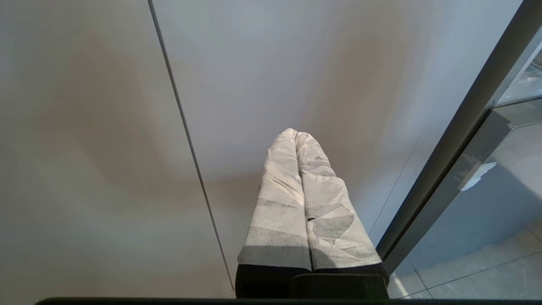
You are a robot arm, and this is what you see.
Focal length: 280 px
point (510, 49) distance from the beige cabinet doors at (296, 63) = 39.4 cm
the beige cabinet doors at (296, 63) depth value = 37.4 cm
relative depth point (443, 140) wrt point (150, 19) = 34.0 cm
depth of point (296, 60) = 37.0 cm
point (510, 49) depth (from camera) = 47.0 cm
depth at point (328, 113) = 45.7 cm
distance from point (511, 48) to point (95, 192) = 73.3 cm
point (95, 192) depth = 43.3 cm
